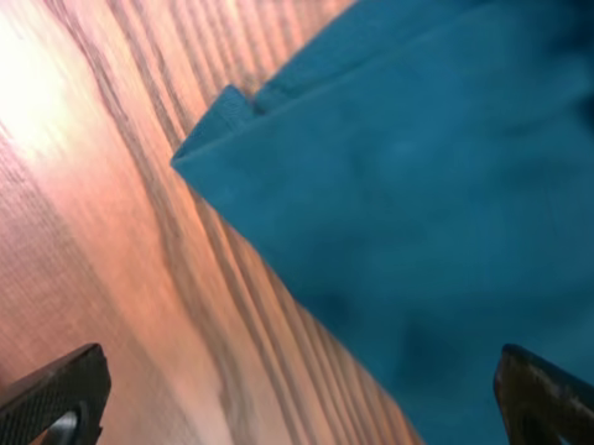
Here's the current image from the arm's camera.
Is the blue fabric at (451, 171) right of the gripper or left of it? Right.
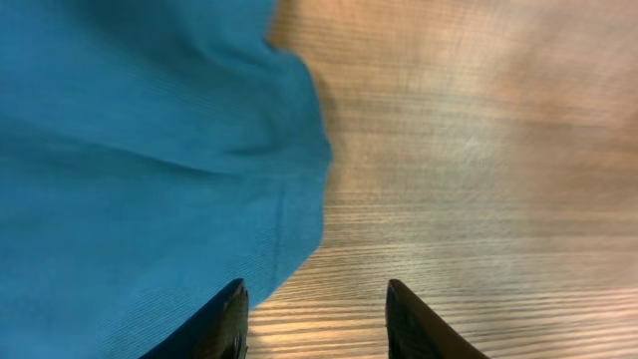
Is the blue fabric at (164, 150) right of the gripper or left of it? Left.
